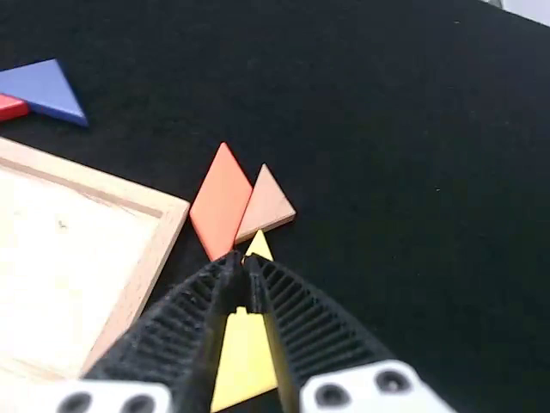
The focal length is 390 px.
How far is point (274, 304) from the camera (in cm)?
10.5
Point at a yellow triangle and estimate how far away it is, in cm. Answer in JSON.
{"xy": [245, 370], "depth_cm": 15.6}
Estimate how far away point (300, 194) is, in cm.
20.7
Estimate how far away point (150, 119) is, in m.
0.213
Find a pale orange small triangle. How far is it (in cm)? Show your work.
Location: (270, 210)
Endpoints: (248, 203), (291, 219)
Apparent size = sqrt((291 - 248)^2 + (219 - 203)^2) = 46 px
Real size ≈ 2.2 cm
Distance from the camera = focal length * real size / apparent size = 390 * 2.2 / 46 = 18.7 cm
